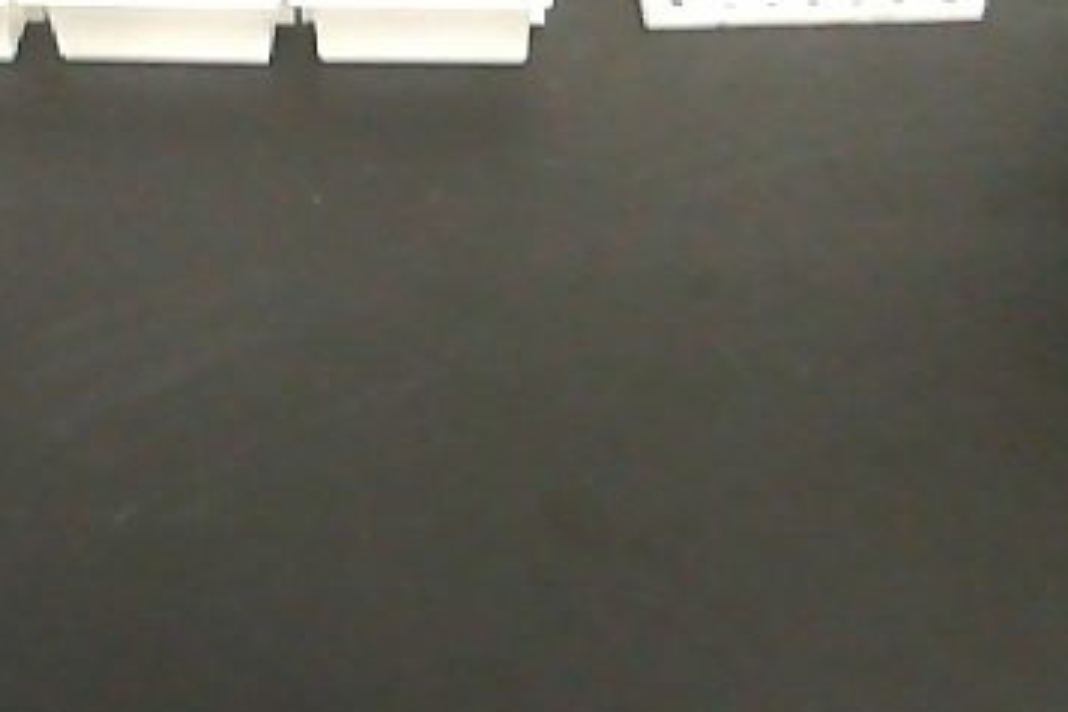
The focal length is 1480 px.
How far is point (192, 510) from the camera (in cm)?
68.8
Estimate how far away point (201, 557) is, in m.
0.666
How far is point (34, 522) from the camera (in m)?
0.681
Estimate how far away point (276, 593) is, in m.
0.655
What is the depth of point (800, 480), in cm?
69.9
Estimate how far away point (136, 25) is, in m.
0.882
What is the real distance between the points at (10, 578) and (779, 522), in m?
0.346
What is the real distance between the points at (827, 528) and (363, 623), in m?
0.217
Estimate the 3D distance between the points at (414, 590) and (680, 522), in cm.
12.7
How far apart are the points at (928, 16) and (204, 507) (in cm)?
59.1
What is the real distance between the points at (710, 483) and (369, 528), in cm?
16.1
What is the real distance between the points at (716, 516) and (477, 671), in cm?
13.9
